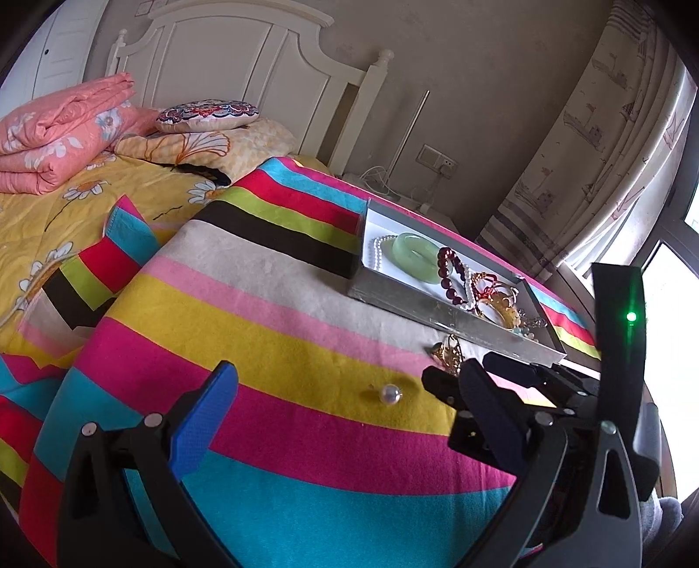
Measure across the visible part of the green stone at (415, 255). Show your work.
Actual size ~ 5.9 cm
Edges: (393, 242), (438, 269)
Size in pixels = sqrt((438 - 393)**2 + (269 - 242)**2) = 52 px
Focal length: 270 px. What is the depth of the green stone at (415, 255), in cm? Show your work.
Depth = focal length * actual size / size in pixels = 270 * 5.9 / 52 = 30.6 cm
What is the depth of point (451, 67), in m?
0.75
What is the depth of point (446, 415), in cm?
17.0
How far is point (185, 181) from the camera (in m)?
0.58
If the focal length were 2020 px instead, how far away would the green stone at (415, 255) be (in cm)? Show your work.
Depth = focal length * actual size / size in pixels = 2020 * 5.9 / 52 = 229.2 cm
